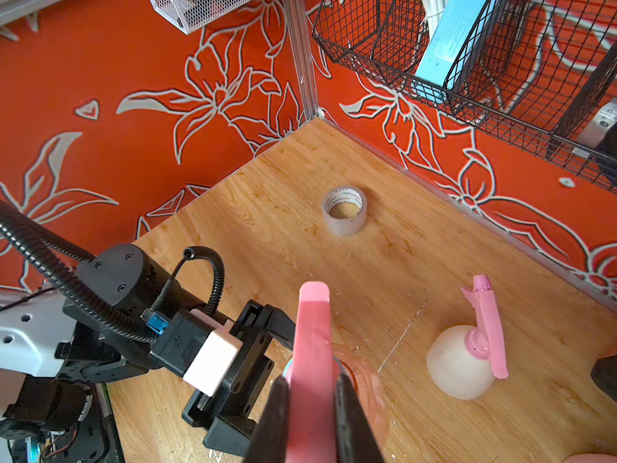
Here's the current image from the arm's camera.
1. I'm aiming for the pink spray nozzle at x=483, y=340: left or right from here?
right
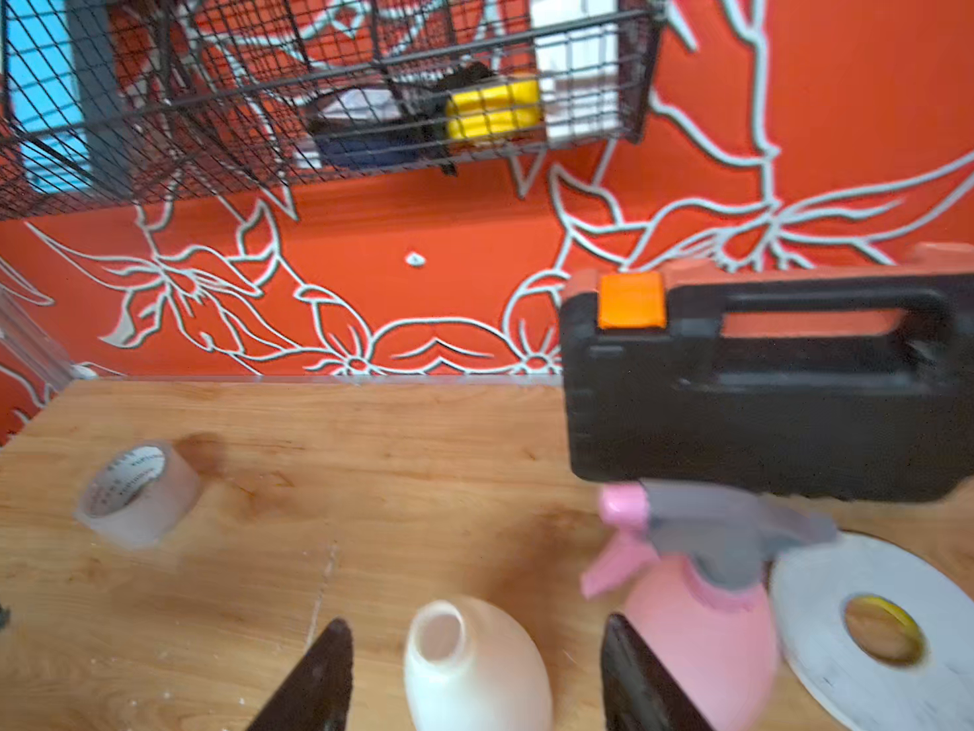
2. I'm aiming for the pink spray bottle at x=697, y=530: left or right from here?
right
